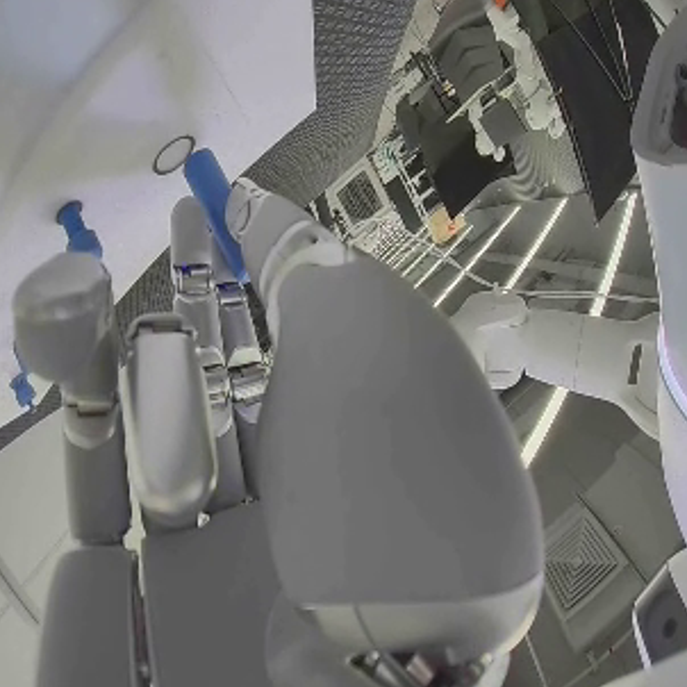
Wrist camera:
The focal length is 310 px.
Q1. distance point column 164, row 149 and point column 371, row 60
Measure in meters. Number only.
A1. 0.166

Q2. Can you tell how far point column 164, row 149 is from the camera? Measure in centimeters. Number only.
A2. 10.5

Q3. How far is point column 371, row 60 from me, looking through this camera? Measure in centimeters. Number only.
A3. 19.0

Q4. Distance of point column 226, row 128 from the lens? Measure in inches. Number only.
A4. 5.2

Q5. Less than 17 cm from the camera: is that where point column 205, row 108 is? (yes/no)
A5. Yes

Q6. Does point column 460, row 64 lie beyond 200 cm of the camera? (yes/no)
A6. No

